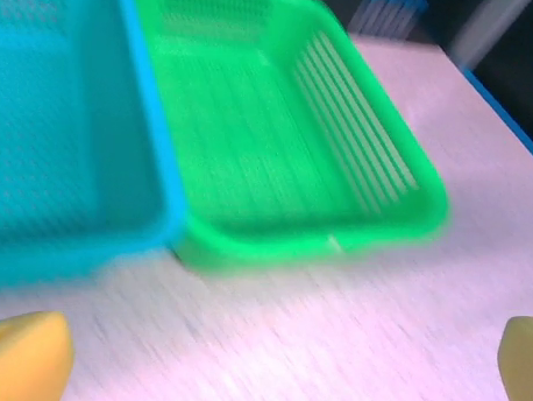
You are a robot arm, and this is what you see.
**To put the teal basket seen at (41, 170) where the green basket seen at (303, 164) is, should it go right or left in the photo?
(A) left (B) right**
B

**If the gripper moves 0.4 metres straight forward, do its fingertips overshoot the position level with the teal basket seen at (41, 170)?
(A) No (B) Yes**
B

